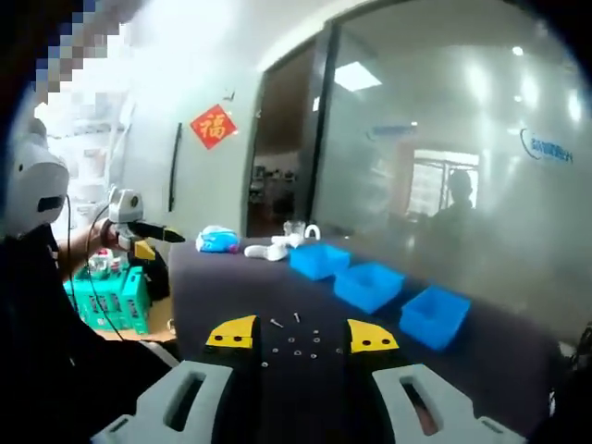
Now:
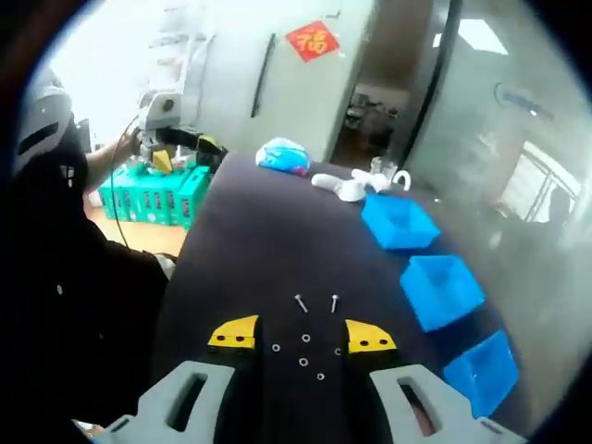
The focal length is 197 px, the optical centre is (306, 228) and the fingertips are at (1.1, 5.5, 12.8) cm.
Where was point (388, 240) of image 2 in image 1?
[316, 273]
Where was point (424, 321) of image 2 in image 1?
[366, 309]
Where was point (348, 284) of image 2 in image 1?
[300, 306]
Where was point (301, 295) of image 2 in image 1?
[274, 319]
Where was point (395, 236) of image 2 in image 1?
[319, 268]
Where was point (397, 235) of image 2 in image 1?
[320, 267]
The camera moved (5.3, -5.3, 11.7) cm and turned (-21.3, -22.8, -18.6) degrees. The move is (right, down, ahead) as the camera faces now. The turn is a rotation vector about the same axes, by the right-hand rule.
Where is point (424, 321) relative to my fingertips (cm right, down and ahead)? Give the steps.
Match in image 1: (366, 309)
Lens distortion: too large to triangulate
Estimated depth ≈ 23.3 cm
Right of the camera ≈ 17.6 cm
Down from the camera ≈ 14.0 cm
Offset = (right, down, depth) − fingertips = (17.6, 14.0, 23.3) − (1.1, 5.5, 12.8) = (16.5, 8.5, 10.5) cm
Between the fingers? no
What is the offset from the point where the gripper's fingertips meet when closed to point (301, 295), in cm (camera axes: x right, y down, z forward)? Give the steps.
Match in image 1: (274, 319)
Lens distortion: too large to triangulate
Estimated depth ≈ 24.0 cm
Right of the camera ≈ -0.7 cm
Down from the camera ≈ 8.5 cm
Offset = (right, down, depth) − fingertips = (-0.7, 8.5, 24.0) − (1.1, 5.5, 12.8) = (-1.8, 3.0, 11.2) cm
Between the fingers? no
